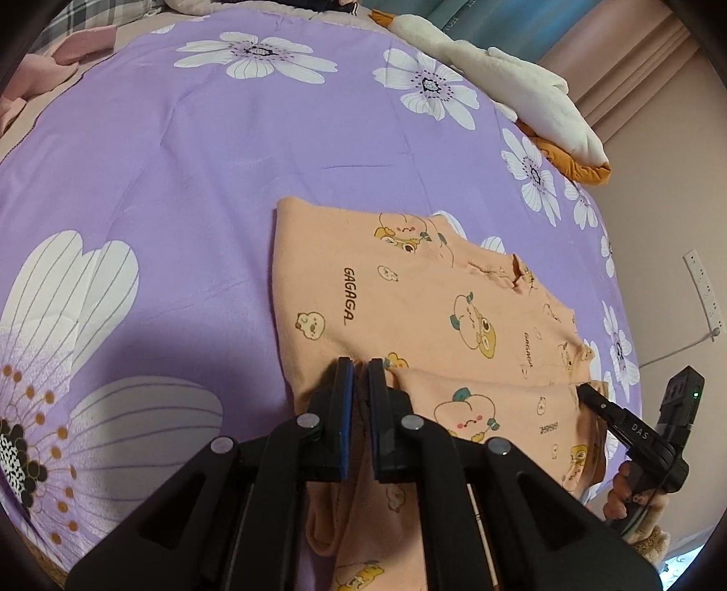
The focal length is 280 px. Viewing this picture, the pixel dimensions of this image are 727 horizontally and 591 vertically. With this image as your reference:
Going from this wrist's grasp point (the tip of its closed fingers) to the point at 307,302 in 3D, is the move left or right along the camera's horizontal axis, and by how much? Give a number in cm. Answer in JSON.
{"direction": "left", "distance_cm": 2.6}

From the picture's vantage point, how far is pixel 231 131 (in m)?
0.166

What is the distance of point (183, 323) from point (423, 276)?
13.8 cm

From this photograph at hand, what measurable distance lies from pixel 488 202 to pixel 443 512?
35.6 centimetres

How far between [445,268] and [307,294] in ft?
0.351

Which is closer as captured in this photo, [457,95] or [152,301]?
[152,301]

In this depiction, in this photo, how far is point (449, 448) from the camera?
2.53 inches

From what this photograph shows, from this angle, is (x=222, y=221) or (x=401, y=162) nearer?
(x=222, y=221)

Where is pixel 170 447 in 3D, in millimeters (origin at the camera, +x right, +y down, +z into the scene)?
(-75, 58, 77)

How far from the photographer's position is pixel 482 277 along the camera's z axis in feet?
0.712

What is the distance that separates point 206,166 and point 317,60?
0.345 m

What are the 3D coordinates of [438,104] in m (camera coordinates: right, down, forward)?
(0.133, -0.344, 0.400)

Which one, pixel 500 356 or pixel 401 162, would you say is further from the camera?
pixel 401 162

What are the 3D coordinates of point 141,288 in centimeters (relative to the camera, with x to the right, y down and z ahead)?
(-10.1, -0.4, 9.7)

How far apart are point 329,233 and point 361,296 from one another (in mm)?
42

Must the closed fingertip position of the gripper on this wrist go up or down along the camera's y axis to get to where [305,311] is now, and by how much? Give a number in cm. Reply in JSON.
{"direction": "up", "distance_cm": 2.8}

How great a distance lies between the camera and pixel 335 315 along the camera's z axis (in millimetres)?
127

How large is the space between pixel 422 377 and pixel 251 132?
8.13 inches

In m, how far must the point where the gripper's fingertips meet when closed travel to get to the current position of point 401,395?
0.040

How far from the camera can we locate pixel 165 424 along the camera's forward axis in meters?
0.080

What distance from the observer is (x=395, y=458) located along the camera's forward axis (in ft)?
0.215

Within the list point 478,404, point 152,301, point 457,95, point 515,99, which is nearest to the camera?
point 152,301

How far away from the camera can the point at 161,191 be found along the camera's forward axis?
120 millimetres

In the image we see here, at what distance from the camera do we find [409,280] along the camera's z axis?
16.5cm

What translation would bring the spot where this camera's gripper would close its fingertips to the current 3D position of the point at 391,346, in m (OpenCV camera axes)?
(0.014, -0.010, 0.004)

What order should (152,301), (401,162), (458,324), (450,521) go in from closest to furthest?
1. (450,521)
2. (152,301)
3. (458,324)
4. (401,162)

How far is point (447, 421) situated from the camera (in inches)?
4.58
